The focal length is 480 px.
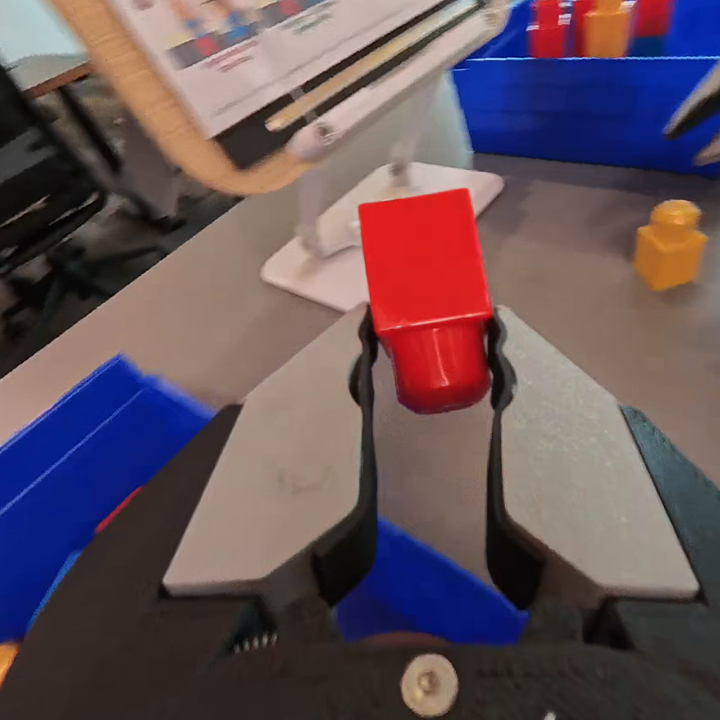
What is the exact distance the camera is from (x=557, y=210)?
0.420m

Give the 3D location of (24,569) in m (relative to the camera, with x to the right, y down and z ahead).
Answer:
(-0.176, 0.113, 0.292)

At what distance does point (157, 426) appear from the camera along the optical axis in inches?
12.71

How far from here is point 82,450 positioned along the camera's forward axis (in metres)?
0.296

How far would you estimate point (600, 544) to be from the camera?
0.064 m

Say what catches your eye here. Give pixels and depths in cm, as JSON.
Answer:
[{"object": "red block", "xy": [422, 258], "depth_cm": 12.5}, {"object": "blue bin", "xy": [592, 104], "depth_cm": 40.2}]

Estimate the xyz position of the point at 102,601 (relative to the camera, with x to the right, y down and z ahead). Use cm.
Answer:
(-3.2, 3.1, 6.8)

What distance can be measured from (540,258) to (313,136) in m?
0.208

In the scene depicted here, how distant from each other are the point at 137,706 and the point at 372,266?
98 mm

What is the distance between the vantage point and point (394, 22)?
13.18 inches

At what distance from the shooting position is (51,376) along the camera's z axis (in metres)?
0.492

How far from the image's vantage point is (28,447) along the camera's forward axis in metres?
0.280

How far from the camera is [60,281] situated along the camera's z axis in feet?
6.506

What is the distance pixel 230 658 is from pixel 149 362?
17.19 inches

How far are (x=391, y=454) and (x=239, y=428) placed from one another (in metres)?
0.228
